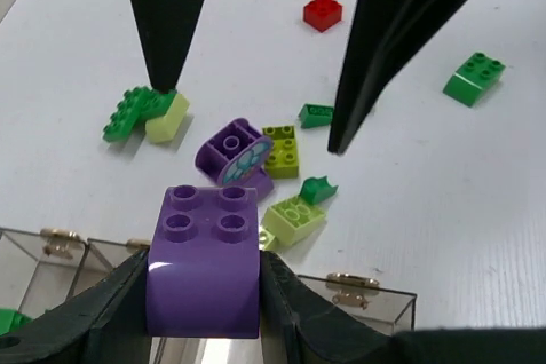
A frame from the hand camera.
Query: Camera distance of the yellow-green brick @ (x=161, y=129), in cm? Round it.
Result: Approximately 44 cm
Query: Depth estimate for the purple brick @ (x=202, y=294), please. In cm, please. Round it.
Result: Approximately 12 cm
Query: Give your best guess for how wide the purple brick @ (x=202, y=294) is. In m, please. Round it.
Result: Approximately 0.03 m
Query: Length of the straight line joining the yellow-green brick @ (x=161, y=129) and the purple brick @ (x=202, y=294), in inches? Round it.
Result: Approximately 13 in
